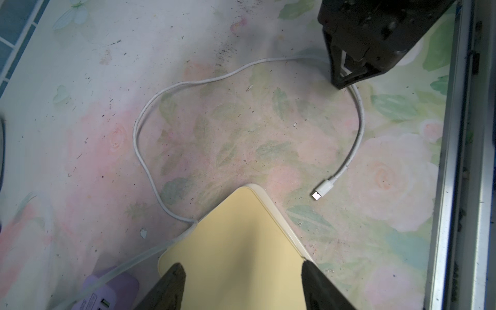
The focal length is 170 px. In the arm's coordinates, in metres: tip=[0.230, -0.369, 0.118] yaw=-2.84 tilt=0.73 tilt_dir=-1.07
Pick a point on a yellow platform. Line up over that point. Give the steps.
Yellow platform: pixel (241, 255)
Where the gripper would land: (256, 242)
Offset right in the image ≈ -0.014 m
Offset up in the image ≈ -0.010 m
Image right, in the arm's axes = (cos(yaw), sin(yaw)) = (cos(-2.84), sin(-2.84)) = (-0.955, -0.297)
Image up, in the arm's axes = (-sin(yaw), cos(yaw)) = (0.297, -0.955)
Move = offset right · image right + offset up · image up = -0.014 · (-0.955, -0.297) + (-0.010) · (0.297, -0.955) = (0.010, 0.014) m
Goal = tip + move = (0.230, -0.369) + (0.010, 0.014) = (0.240, -0.355) m
Length of the move = √(0.010² + 0.014²) = 0.017 m
Lined up to begin with (within 0.02 m)? 0.017 < 0.02, so yes
